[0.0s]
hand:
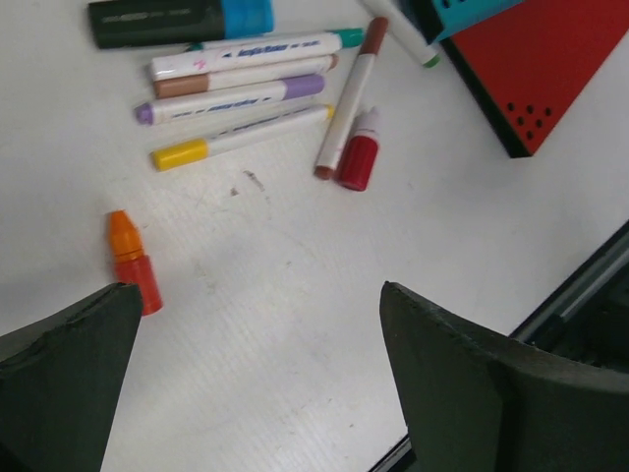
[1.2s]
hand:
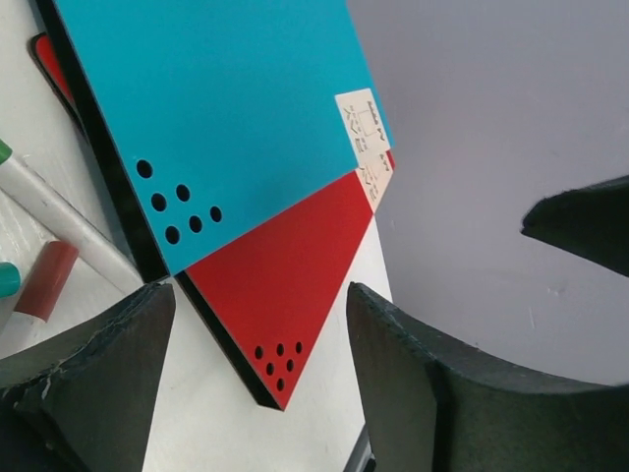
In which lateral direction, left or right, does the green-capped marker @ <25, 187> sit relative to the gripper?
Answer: Hmm, left.
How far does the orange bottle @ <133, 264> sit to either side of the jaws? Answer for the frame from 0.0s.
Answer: 2.7 inches left, more or less.
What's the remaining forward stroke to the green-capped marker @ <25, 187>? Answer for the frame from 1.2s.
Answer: Approx. 1.3 inches.
